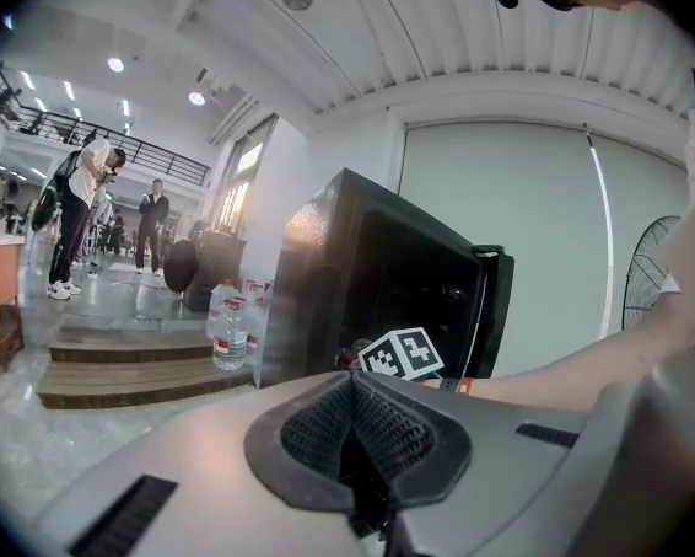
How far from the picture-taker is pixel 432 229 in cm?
27.0

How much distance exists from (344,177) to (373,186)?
1.57 inches

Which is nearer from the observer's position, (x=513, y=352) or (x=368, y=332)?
(x=368, y=332)

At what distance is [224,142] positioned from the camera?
4906mm

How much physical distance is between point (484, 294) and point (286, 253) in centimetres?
45.4

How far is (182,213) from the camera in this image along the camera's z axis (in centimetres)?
448.0

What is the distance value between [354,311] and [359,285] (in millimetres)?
85

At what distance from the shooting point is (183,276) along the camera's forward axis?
4.818 feet

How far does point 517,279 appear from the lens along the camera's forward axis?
1086mm

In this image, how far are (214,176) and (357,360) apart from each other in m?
7.014

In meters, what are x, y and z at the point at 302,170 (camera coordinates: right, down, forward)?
(-0.571, -1.376, 2.147)

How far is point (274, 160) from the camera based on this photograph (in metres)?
2.609

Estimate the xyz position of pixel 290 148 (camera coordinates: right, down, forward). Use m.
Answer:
(-0.860, -1.959, 2.410)

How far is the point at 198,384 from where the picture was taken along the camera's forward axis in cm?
95.8

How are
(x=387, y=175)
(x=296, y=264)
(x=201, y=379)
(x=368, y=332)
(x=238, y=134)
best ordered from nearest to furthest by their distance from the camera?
(x=296, y=264) < (x=368, y=332) < (x=201, y=379) < (x=387, y=175) < (x=238, y=134)

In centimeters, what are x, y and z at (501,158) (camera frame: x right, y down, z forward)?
(133.2, -105.8, 116.5)

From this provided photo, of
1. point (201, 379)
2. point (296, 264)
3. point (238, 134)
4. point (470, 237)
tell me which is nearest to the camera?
point (296, 264)

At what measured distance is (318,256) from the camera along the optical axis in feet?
0.673

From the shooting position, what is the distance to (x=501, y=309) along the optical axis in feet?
1.085

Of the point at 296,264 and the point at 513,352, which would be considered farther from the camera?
the point at 513,352

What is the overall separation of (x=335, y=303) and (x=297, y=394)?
119 mm

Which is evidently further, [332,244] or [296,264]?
[296,264]

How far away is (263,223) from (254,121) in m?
4.379
